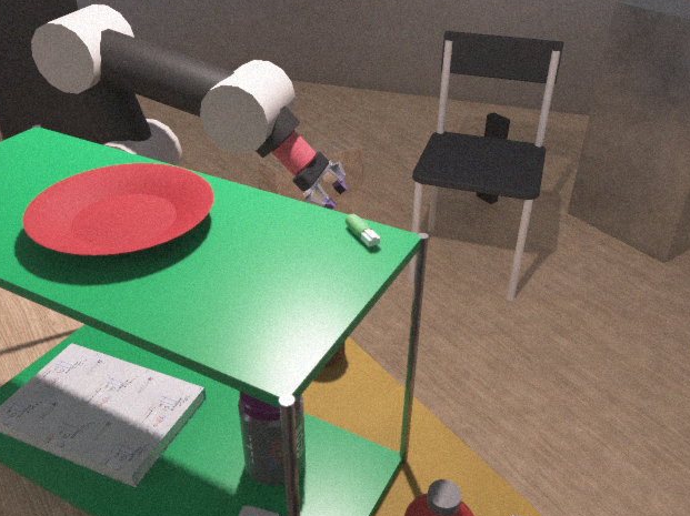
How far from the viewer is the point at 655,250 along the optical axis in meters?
2.680

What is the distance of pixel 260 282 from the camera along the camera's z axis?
552 mm

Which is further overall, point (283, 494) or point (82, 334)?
point (82, 334)

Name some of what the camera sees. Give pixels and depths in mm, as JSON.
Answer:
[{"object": "book", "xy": [100, 413], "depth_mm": 815}, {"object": "plug", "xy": [362, 230], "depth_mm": 599}, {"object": "plate", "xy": [118, 209], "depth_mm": 642}]

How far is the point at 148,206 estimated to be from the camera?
2.121ft

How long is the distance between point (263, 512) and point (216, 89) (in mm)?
573

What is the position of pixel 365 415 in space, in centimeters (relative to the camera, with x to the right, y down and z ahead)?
(2.6, 20.6, 85.8)

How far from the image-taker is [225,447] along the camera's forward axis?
31.44 inches

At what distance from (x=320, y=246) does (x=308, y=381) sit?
16.3cm

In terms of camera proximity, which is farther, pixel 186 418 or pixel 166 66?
pixel 166 66

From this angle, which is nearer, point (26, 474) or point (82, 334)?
point (26, 474)

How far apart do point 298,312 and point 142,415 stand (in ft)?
1.286

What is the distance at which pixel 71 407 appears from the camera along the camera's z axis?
0.822 metres

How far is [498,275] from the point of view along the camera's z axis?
259.1 cm

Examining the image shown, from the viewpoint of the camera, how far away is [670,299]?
2476 mm

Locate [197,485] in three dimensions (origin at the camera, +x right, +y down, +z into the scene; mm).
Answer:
(-169, 261, 754)

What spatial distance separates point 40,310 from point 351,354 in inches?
19.55

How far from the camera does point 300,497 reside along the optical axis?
742 mm
